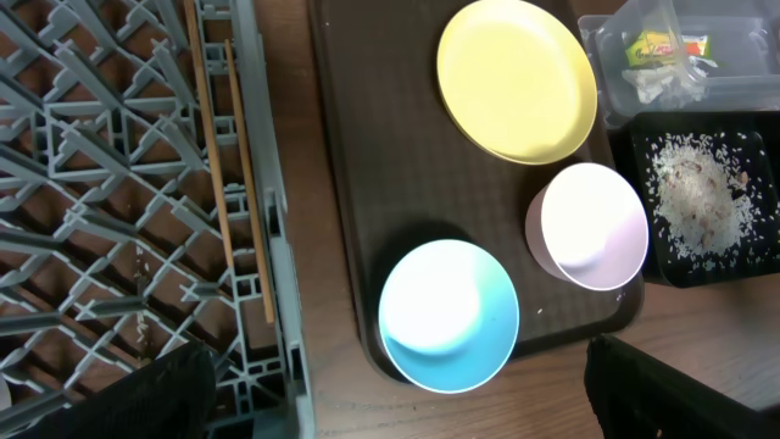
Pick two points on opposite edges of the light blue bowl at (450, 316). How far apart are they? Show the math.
Real size ~ 12.1 cm
Edges: (447, 239), (447, 393)
Size in the image = 393 - 239 = 154 px
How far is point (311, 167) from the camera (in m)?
0.356
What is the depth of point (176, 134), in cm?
28.6
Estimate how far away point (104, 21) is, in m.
0.297
